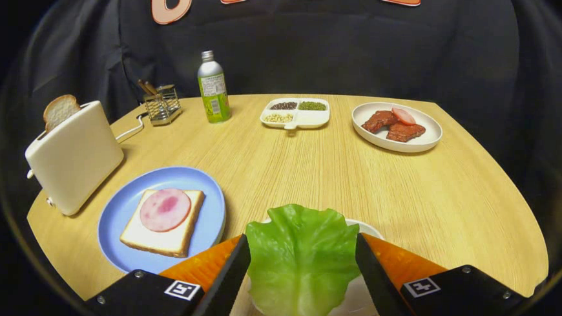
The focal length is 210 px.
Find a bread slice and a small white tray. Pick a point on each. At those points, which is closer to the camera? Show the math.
Bread slice: pixel (169, 242), depth ≈ 18.3 cm
Small white tray: pixel (310, 119), depth ≈ 45.7 cm
Comparison: 18.3 < 45.7
Closer: bread slice
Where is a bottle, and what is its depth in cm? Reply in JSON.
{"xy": [209, 74], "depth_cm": 41.3}
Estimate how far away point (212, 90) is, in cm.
43.7
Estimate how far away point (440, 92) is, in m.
0.622
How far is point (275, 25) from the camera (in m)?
0.571
